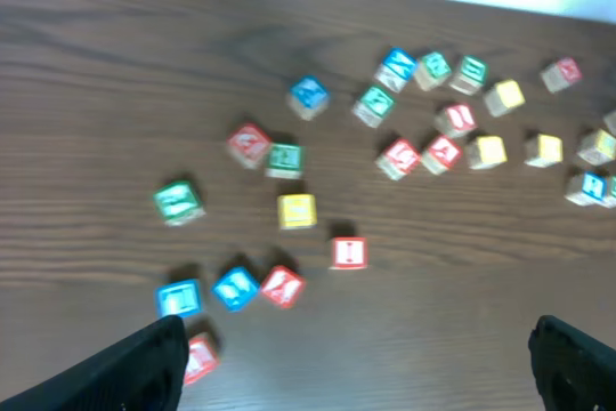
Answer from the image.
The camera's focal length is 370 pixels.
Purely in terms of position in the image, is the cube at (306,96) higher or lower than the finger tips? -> higher
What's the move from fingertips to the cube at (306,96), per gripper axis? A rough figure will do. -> left 2 in, up 0 in, forward 13 in
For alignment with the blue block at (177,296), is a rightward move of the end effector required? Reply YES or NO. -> NO
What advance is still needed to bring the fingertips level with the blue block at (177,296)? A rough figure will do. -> 7 in
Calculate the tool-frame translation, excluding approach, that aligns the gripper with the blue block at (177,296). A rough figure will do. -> left 6 in, down 6 in
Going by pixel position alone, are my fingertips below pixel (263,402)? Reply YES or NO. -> NO
